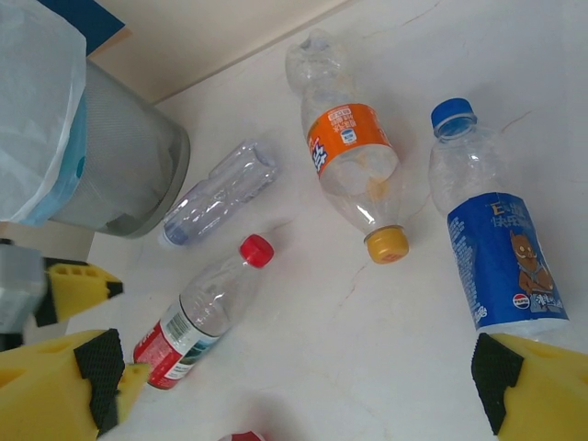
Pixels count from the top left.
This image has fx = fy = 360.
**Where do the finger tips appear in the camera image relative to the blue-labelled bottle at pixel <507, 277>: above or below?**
Below

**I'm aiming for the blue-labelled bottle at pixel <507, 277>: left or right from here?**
Right

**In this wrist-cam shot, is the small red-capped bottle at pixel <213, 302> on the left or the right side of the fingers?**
Left

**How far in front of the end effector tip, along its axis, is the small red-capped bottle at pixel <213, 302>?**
21.9cm

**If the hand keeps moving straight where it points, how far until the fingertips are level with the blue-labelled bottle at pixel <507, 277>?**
9.4cm

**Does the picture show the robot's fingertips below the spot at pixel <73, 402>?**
No

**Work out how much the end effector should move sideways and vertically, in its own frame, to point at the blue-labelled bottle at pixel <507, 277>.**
Right: 11.6cm and down: 4.5cm

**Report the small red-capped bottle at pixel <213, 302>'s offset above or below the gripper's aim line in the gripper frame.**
Down: 16.6cm

